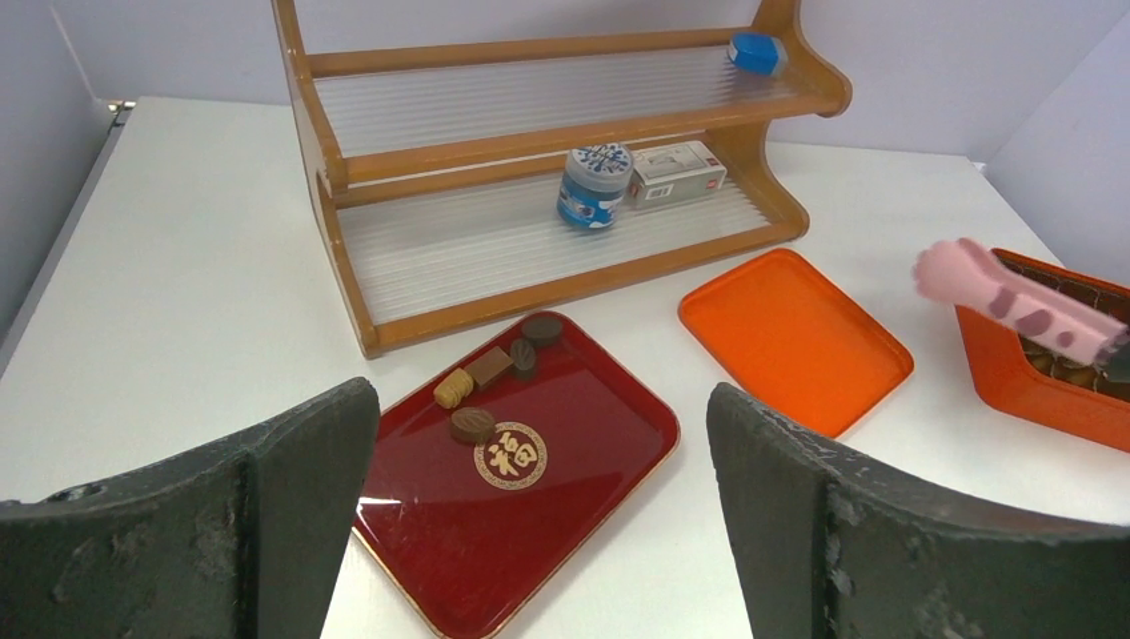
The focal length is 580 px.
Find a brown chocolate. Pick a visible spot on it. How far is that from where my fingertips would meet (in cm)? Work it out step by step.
Where the fingertips would meet: at (539, 390), depth ≈ 14.9 cm
Brown chocolate: at (472, 422), depth ≈ 44.0 cm
Forward = object depth − fingertip depth = 44.0 − 14.9 = 29.1 cm
Right of the fingertips ≈ -6.3 cm
Down from the fingertips ≈ 5.9 cm
Straight-line distance = √(forward² + right² + down²) = √(29.1² + (-6.3)² + 5.9²) = 30.4 cm
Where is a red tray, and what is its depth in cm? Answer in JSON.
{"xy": [472, 535], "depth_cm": 39.9}
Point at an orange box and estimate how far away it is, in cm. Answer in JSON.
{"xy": [1085, 412], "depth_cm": 53.5}
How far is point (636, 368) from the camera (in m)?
0.514
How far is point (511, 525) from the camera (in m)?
0.408
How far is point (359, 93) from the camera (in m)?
0.435
